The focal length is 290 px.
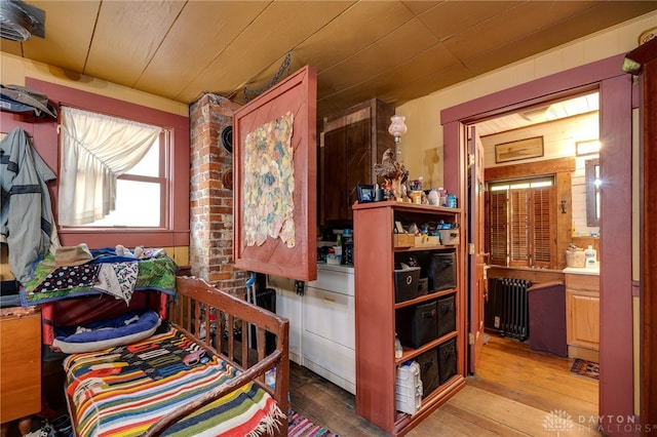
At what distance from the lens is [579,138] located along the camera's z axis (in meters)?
3.23

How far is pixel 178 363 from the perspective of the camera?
1.72 meters

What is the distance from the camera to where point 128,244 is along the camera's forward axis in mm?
2578

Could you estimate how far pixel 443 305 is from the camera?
7.25 ft

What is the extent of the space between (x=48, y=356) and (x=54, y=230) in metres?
0.91

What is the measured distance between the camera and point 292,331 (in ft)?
8.96

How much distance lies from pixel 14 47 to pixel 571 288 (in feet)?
16.3

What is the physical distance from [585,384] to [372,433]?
192 centimetres

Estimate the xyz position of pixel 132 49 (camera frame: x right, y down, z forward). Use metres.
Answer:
(-1.36, -1.17, 2.04)

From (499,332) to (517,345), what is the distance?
0.28m

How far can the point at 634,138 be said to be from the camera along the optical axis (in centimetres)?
172

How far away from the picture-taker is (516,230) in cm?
358

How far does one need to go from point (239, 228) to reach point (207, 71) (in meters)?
1.28

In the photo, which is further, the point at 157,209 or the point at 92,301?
the point at 157,209

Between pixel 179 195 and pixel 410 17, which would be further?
pixel 179 195

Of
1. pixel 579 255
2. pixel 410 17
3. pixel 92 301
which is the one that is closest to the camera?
pixel 410 17

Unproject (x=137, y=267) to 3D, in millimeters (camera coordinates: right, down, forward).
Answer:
(-1408, 359, 2156)

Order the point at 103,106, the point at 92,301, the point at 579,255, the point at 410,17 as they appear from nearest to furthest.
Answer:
1. the point at 410,17
2. the point at 92,301
3. the point at 103,106
4. the point at 579,255

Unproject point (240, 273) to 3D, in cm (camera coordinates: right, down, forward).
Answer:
(-87, 54, 290)

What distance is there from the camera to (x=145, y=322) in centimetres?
209

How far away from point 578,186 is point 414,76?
7.85ft

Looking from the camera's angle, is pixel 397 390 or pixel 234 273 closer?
pixel 397 390

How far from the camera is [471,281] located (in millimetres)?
2531
